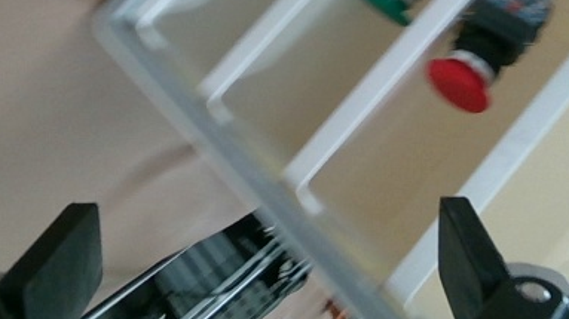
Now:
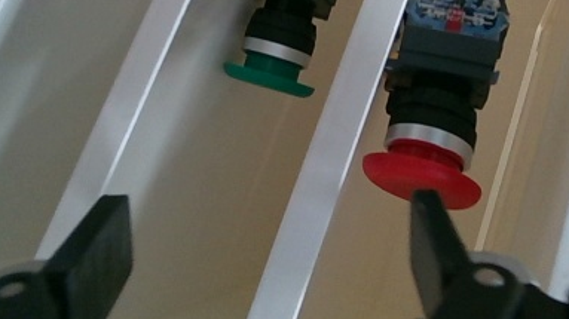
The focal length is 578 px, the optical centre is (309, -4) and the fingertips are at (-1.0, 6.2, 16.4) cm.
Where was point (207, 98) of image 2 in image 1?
[342, 7]
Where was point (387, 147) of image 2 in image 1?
[444, 59]
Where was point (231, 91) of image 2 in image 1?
[356, 10]
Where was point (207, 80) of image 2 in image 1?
out of view
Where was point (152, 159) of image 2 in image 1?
[296, 33]
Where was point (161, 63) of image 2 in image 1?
out of view
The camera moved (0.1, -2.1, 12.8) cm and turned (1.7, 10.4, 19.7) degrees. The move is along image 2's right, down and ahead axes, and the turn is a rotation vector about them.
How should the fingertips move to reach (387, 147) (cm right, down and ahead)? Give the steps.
In image 1: (444, 59)
Lens distortion: small
Corrected for the turn = (444, 59) rotated by (-1.7, -10.4, -19.7) degrees = (355, 44)
Shift in y = 44 - 147 = -103 px
Pixels from centre = 44 - (-4) = 48 px
Depth = (focal length * move down - pixels from centre * move ahead) / shift = (578 * (-2.1) - 48 * 12.8) / (-103) = (-1213.8 - 614.4) / (-103) = -1828.2 / (-103) = 17.7 cm
Right of the camera = (x - centre x) * depth / focal length = (387 - 309) * 17.7 / 578 = 2.4 cm
Down from the camera = (y - centre y) * depth / focal length = (147 - (-4)) * 17.7 / 578 = 4.6 cm
From the fingertips = (right, down, depth) - fingertips = (2.4, 4.6, 17.7) - (-1.0, 6.2, 16.4) = (3.4, -1.6, 1.3) cm
Would closing now pinch that exact spot? maybe
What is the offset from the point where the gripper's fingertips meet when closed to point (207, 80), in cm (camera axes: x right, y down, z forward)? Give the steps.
In image 1: out of view, so can't triangulate
Depth by eye ≈ 21.8 cm
Right of the camera = (x - centre x) * depth / focal length = (207 - 309) * 21.8 / 578 = -3.8 cm
Down from the camera = (y - centre y) * depth / focal length = (80 - (-4)) * 21.8 / 578 = 3.2 cm
From the fingertips = (right, down, depth) - fingertips = (-3.8, 3.2, 21.8) - (-1.0, 6.2, 16.4) = (-2.8, -3.0, 5.4) cm
Would closing now pinch that exact spot? no
